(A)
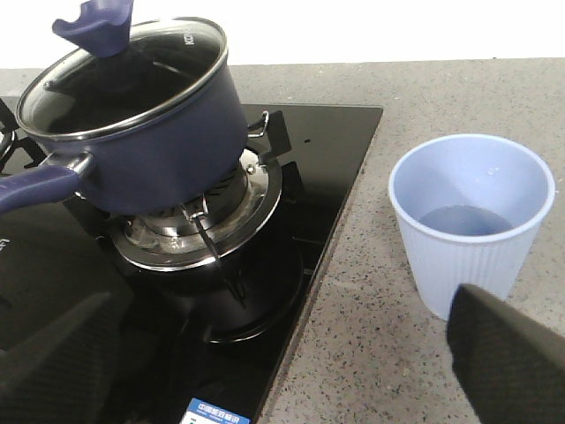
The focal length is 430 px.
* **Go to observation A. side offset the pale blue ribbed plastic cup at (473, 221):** 12.6 cm to the right
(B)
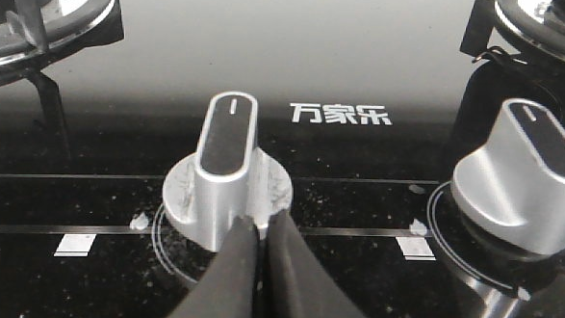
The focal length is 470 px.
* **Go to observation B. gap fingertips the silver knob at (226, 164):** 2.7 cm
